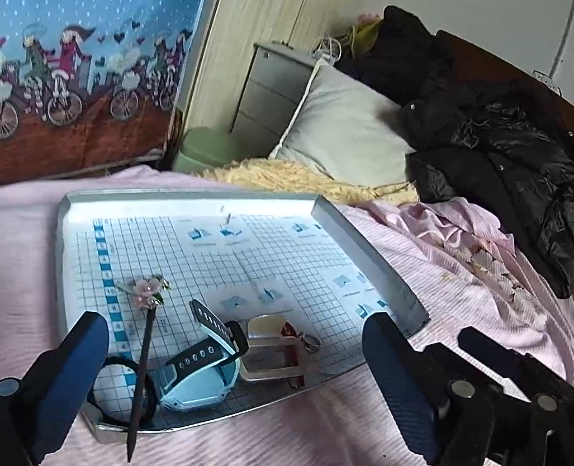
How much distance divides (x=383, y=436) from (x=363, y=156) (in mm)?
623

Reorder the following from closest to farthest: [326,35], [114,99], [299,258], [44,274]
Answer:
[44,274]
[299,258]
[114,99]
[326,35]

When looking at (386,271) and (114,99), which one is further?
(114,99)

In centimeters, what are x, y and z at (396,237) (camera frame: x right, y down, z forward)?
(17.1, 0.7, 51.5)

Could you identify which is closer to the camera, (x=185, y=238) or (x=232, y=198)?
(x=185, y=238)

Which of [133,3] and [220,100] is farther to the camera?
[220,100]

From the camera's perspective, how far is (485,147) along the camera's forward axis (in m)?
0.730

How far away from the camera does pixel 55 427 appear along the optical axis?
0.199ft

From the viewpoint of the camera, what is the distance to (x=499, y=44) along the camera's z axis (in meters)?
0.963

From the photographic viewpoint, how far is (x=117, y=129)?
870 millimetres

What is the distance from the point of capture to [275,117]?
111.2 centimetres

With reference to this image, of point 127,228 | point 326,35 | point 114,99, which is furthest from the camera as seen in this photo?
point 326,35

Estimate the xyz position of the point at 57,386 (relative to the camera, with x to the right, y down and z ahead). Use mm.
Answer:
(-56, 40, 66)

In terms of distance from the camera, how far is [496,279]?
0.516m

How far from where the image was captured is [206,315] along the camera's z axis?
0.186 m

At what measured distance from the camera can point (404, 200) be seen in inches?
28.41

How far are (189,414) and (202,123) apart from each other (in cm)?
110.5

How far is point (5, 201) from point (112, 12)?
583 mm

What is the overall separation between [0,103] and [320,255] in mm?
764

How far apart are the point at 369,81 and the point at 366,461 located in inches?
35.86

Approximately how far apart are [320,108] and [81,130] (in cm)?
62.8

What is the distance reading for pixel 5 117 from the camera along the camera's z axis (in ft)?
1.855

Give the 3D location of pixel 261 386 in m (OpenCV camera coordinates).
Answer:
(-0.016, 0.119, 0.248)
